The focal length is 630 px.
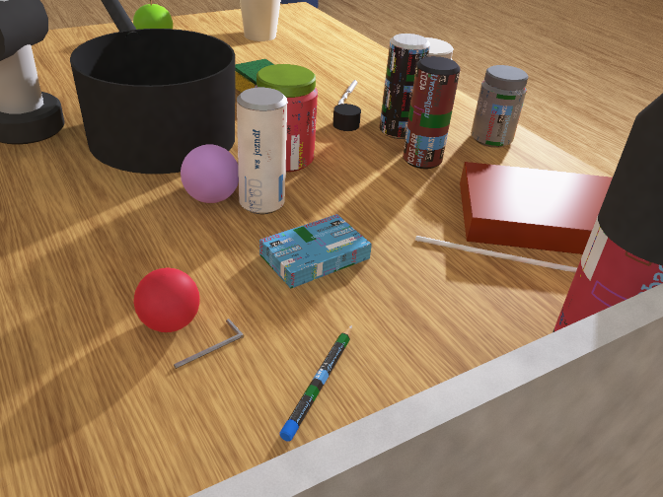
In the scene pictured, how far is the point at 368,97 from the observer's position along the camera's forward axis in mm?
1005

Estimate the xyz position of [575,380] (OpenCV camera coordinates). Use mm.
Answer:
(137, 74, 356)

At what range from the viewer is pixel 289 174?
79.8 centimetres

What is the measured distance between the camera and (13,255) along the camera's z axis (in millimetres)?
633

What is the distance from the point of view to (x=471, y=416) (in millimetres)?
311

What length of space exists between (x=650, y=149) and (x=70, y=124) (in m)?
0.736

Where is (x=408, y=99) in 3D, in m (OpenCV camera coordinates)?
(0.105, -0.202, 0.855)

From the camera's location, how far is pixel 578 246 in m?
0.693

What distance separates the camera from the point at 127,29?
2.798 feet

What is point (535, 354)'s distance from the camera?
340mm

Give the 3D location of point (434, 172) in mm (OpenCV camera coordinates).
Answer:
(134, -100, 826)

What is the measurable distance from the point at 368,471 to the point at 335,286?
0.348 m

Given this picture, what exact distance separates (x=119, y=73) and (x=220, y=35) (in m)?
0.375

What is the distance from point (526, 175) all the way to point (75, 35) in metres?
0.855

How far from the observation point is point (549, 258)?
2.263ft

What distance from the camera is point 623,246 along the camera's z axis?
44.1cm
